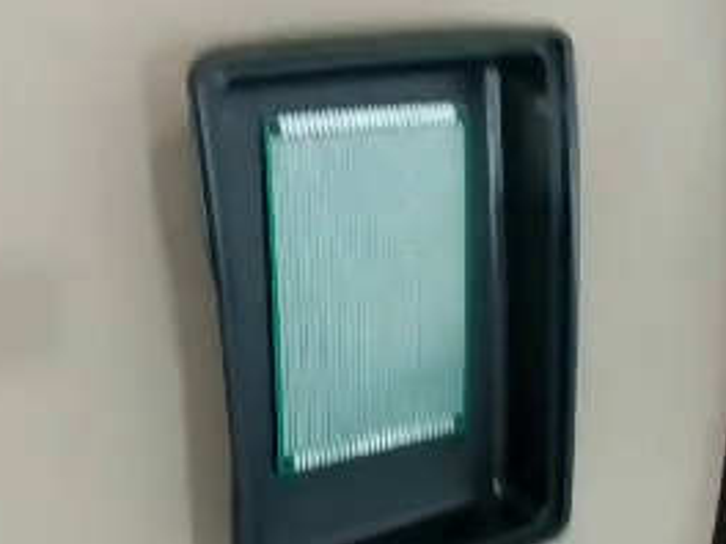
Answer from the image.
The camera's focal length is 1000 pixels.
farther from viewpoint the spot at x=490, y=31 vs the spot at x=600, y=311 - the spot at x=600, y=311
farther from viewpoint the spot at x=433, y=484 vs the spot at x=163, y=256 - the spot at x=433, y=484
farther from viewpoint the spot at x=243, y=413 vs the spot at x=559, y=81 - the spot at x=559, y=81
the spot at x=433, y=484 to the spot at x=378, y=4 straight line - 17.5 cm
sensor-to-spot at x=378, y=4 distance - 32.4 cm
